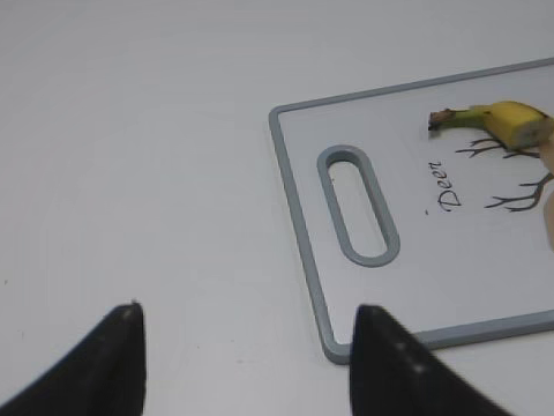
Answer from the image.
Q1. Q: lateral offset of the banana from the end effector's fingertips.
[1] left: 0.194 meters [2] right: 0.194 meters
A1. 2

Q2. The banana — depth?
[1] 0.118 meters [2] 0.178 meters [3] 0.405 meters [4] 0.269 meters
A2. 3

